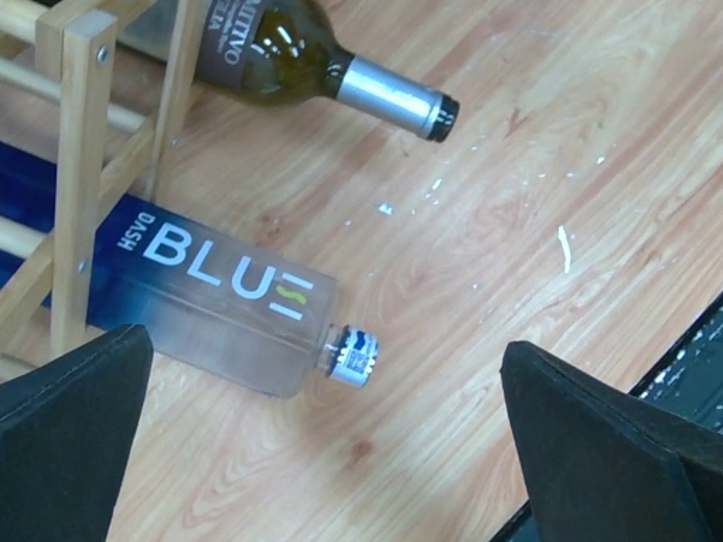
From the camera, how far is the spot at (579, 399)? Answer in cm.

10.4 cm.

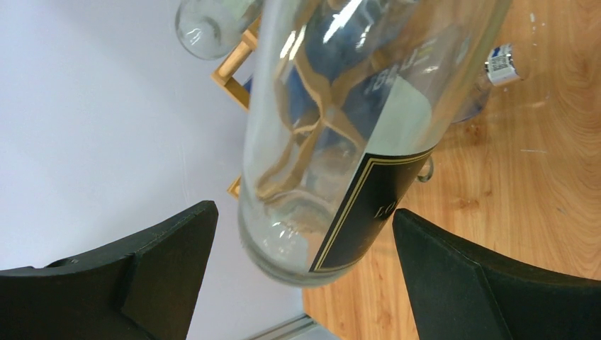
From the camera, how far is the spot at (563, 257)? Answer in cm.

30.1 cm.

